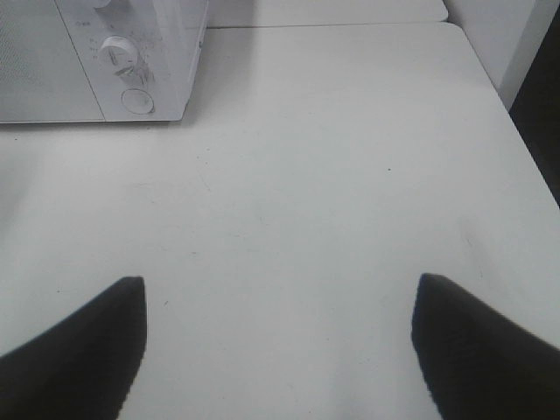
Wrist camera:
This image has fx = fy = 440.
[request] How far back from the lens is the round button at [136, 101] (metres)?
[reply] 0.501 m, roughly.
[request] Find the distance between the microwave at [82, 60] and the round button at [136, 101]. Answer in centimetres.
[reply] Around 6.7 cm, point to point.
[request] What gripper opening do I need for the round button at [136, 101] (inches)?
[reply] Probably around 1.4 in.
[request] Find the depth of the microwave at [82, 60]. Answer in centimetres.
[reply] 46.3 cm or so.
